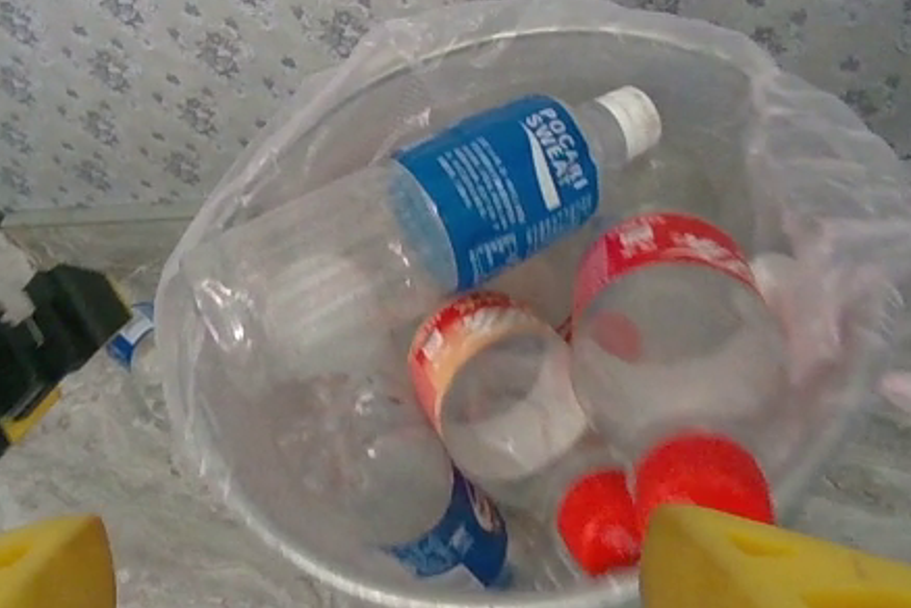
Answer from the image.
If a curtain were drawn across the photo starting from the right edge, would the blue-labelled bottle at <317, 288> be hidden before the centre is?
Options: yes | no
no
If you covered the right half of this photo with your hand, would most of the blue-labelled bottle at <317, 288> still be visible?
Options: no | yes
yes
